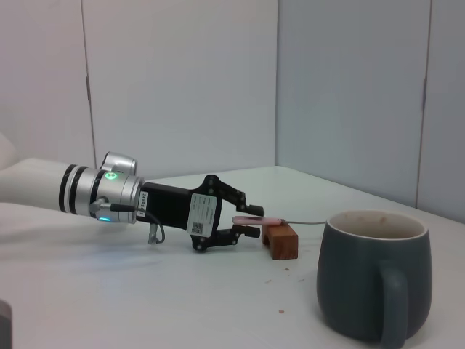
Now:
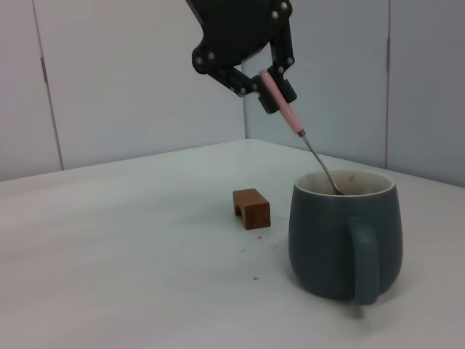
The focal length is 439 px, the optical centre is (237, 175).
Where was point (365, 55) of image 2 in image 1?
[400, 94]
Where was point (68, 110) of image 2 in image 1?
[107, 128]
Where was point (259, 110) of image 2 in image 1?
[291, 140]
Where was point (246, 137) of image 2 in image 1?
[276, 163]
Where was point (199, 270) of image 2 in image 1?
[226, 297]
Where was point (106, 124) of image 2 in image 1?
[141, 144]
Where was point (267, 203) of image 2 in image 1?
[296, 236]
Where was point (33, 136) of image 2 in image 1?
[72, 150]
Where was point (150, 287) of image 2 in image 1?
[179, 311]
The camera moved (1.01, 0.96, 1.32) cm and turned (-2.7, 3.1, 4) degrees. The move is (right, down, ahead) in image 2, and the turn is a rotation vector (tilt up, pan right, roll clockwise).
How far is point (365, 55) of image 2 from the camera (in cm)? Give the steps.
Match in image 1: (400, 94)
Lens distortion: small
With the camera's turn undone = (400, 94) rotated by (2.7, -3.1, -4) degrees = (368, 64)
Parallax in y = 64 - 55 = 9 px, too small to triangulate
Depth ~ 69.5 cm
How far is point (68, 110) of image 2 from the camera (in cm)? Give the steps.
Match in image 1: (107, 128)
Lens distortion: small
With the camera's turn undone = (107, 128) rotated by (2.7, -3.1, -4) degrees = (76, 116)
Parallax in x = 76 - 68 = 8 px, too small to triangulate
Depth ~ 84.9 cm
